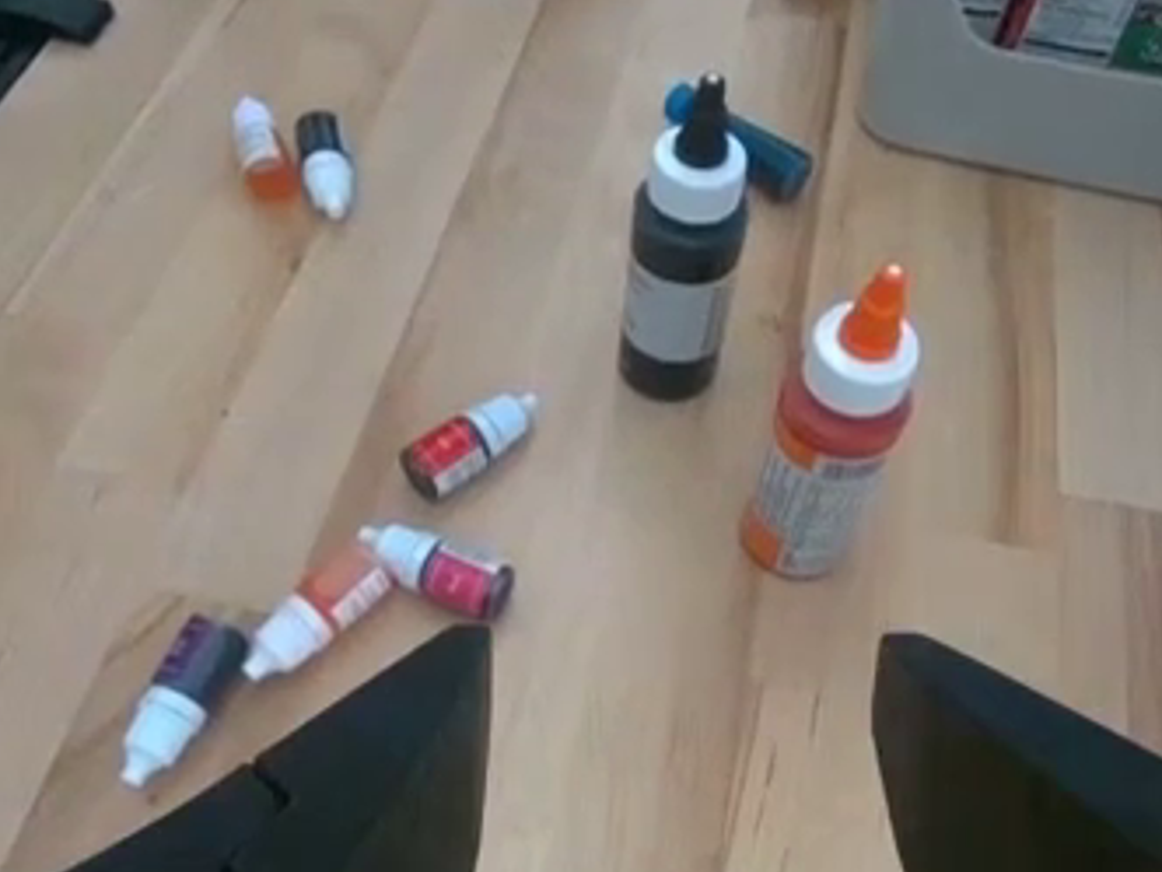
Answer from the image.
| the orange bottle located at <831, 443> grasp width | 34 millimetres |
| 3D dist the orange bottle located at <831, 443> to the upright black bottle located at <680, 253> | 77 millimetres |
